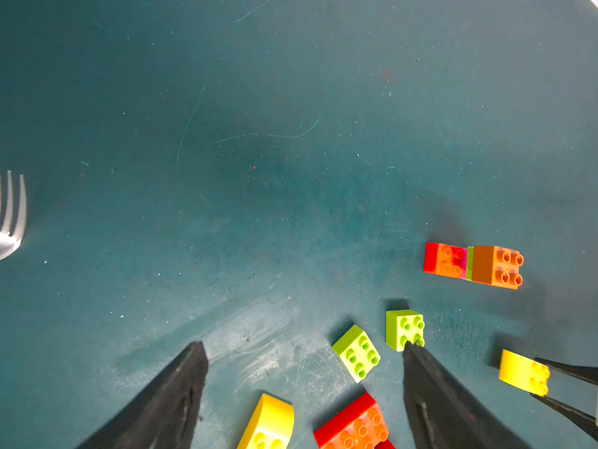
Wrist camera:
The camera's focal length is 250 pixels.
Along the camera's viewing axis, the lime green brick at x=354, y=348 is 9 inches out.
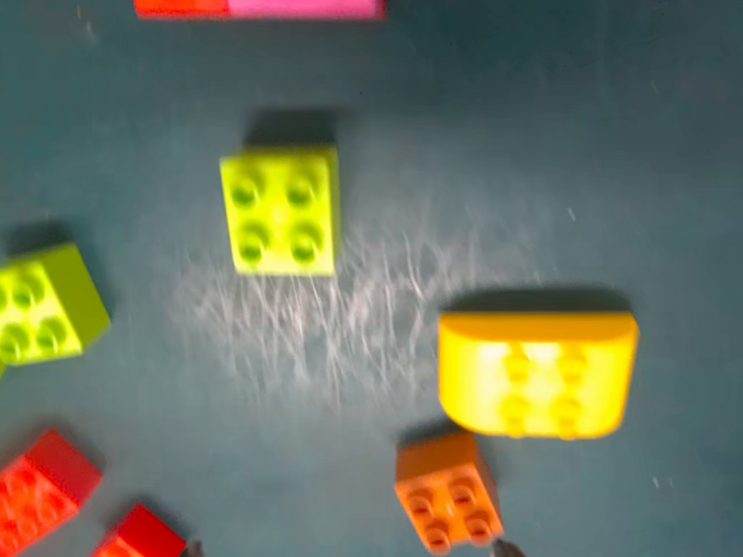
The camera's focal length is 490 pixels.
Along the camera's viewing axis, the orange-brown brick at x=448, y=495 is 7 inches out.
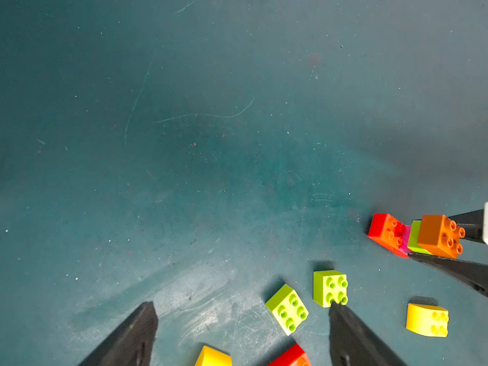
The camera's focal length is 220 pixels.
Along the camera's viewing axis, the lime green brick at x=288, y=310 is 9 inches out.
